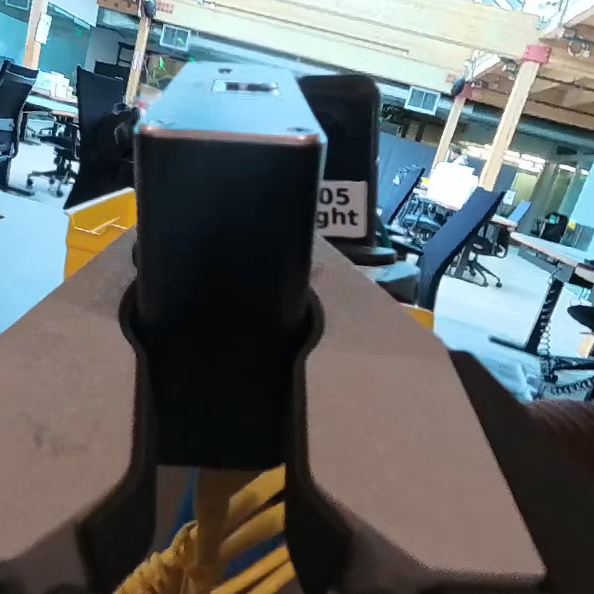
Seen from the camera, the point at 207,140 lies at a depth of 8.1 cm.
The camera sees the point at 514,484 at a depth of 7.6 cm.
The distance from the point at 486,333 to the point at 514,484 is 464.4 cm.
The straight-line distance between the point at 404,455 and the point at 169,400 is 4.2 cm.
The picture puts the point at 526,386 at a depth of 349.0 cm.
